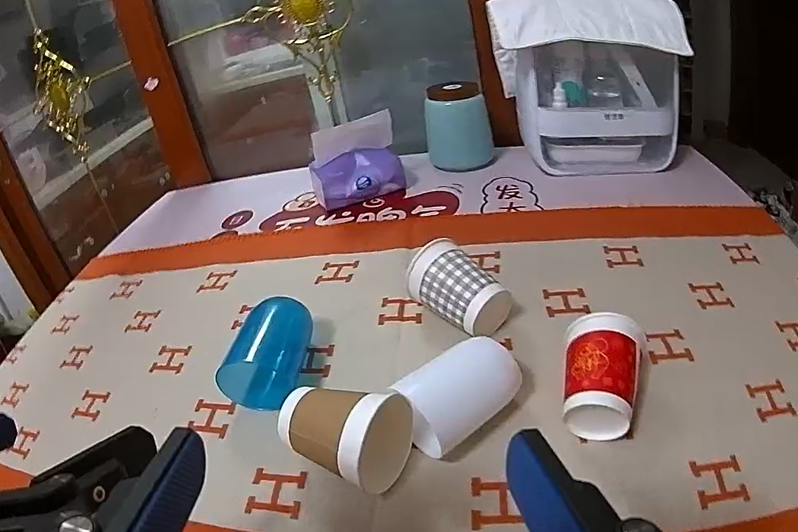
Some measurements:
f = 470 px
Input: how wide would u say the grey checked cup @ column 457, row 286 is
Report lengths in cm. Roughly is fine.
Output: 6 cm
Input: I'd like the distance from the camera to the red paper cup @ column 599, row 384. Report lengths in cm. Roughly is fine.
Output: 29 cm
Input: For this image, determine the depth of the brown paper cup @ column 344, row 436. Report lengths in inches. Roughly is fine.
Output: 12 in
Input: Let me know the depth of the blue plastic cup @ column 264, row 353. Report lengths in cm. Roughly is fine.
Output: 39 cm
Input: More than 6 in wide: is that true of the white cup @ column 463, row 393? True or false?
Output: false
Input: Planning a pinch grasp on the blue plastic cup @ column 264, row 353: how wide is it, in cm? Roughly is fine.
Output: 7 cm
